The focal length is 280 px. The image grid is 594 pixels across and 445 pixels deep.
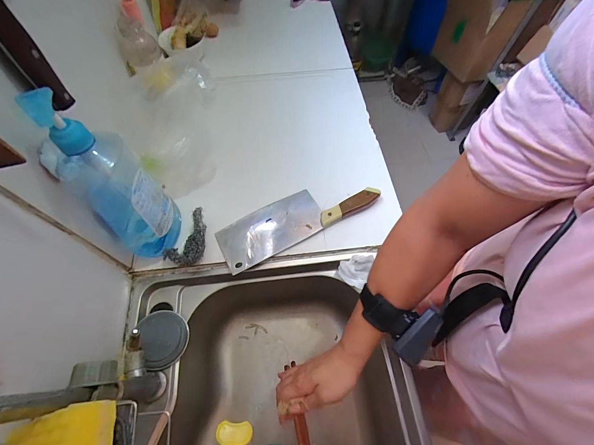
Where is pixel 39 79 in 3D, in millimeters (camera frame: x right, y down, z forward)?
(-266, -147, 285)

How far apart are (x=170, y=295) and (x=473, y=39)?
1660mm

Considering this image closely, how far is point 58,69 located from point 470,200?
30.21 inches

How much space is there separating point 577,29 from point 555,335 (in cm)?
20.0

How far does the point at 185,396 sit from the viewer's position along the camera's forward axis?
535 mm

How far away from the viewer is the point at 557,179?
198 mm

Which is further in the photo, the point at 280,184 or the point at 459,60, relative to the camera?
the point at 459,60

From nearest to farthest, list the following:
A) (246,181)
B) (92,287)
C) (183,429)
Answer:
(92,287)
(183,429)
(246,181)

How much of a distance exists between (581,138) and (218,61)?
2.924ft

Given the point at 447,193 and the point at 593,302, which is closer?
the point at 593,302

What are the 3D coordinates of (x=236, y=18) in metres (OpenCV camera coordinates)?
(-0.180, -0.612, 0.830)

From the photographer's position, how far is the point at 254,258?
18.80 inches

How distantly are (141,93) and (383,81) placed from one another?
78.72 inches

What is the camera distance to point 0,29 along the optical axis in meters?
0.250

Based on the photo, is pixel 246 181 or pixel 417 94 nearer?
pixel 246 181

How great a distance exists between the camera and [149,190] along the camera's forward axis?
405 mm

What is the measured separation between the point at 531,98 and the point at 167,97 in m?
0.471

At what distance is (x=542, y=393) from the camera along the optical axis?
237mm

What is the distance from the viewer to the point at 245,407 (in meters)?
0.547

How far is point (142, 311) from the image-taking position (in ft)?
1.507

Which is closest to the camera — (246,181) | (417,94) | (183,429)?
(183,429)

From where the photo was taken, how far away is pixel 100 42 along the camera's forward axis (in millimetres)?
543

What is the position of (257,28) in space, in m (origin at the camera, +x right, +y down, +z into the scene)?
(-0.132, -0.650, 0.930)
